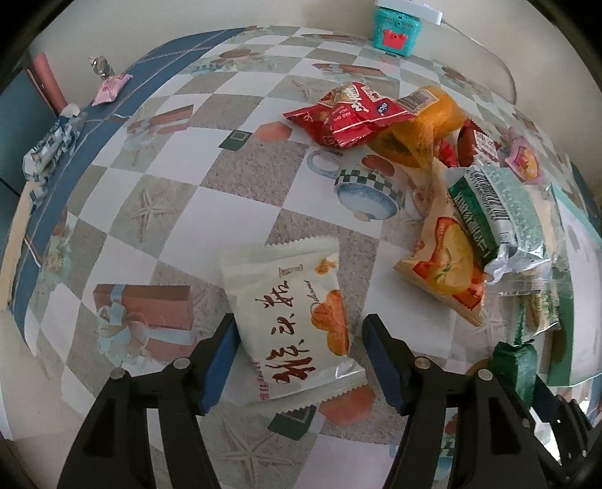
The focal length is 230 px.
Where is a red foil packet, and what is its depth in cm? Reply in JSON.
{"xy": [352, 113], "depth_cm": 13.0}
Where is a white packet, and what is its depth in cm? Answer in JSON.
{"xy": [283, 292], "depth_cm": 11.2}
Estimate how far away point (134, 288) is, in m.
0.13
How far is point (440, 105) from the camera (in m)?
0.14
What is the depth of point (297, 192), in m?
0.15
